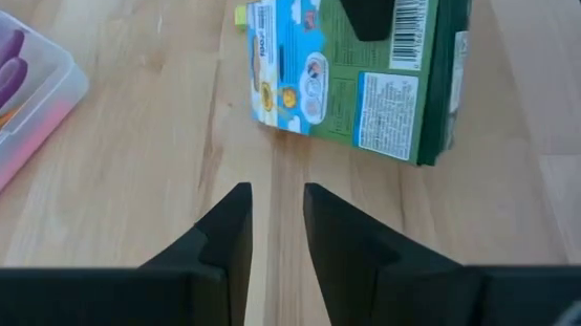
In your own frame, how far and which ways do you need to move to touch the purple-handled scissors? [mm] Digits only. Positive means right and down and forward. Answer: [-213, -13, +184]
